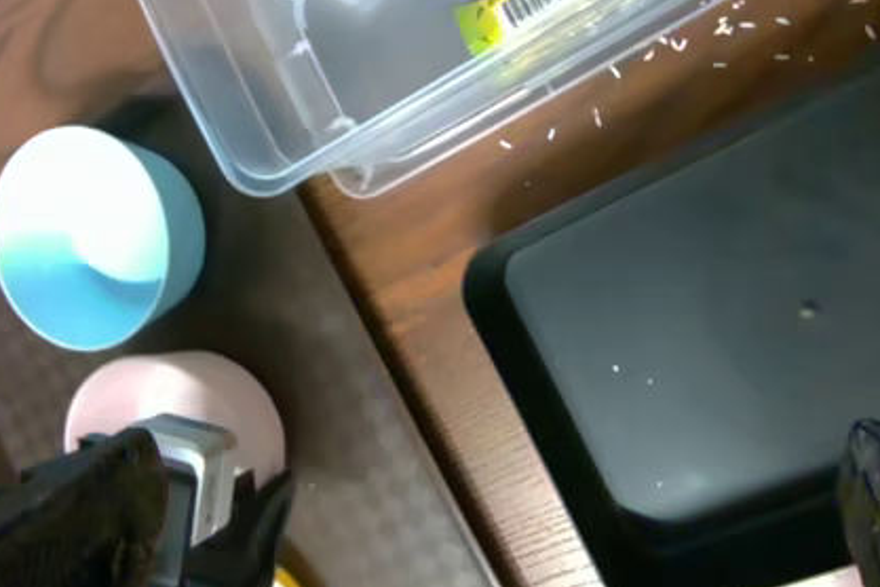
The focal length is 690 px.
side-to-side offset of the flat black tray located at (811, 260) from fingertips
1: 14.5cm to the right
2: 14.5cm to the left

1

